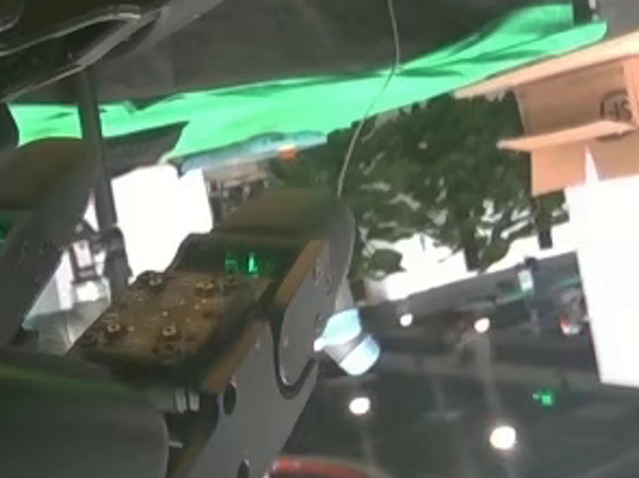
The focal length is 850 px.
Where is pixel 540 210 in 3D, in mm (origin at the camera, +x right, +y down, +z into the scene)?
(1024, -138, 4197)

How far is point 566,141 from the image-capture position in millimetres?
2239

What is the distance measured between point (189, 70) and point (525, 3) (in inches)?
19.21

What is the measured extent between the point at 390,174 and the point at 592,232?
159.2 centimetres

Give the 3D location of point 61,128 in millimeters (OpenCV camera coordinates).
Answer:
(-325, -139, 1027)

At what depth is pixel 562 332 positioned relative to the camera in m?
6.025

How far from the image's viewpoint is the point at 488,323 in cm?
589.4

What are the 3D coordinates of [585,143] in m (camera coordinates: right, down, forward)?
(0.692, -0.255, 2.353)

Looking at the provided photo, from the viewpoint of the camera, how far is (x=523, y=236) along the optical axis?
13.970 ft

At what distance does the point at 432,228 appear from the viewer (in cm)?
411.6

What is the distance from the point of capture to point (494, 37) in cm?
118.6

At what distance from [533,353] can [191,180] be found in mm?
4399

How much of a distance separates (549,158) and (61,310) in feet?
4.570

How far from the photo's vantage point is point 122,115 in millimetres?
1040

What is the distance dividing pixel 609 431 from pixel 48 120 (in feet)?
15.210

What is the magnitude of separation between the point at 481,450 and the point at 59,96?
182.75 inches

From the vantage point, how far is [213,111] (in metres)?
1.177

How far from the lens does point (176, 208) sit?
6.547 ft
